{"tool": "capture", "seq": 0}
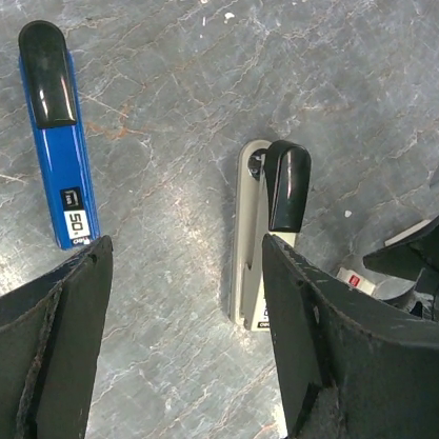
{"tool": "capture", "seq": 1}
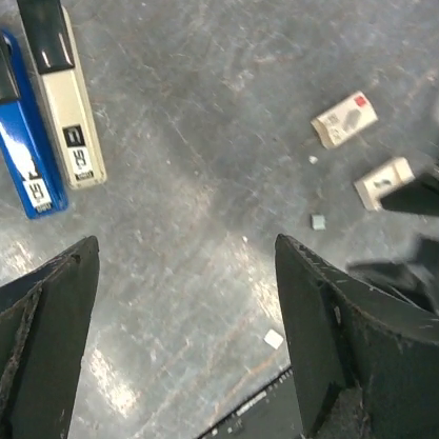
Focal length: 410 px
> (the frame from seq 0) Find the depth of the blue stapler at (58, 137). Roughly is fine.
10 inches
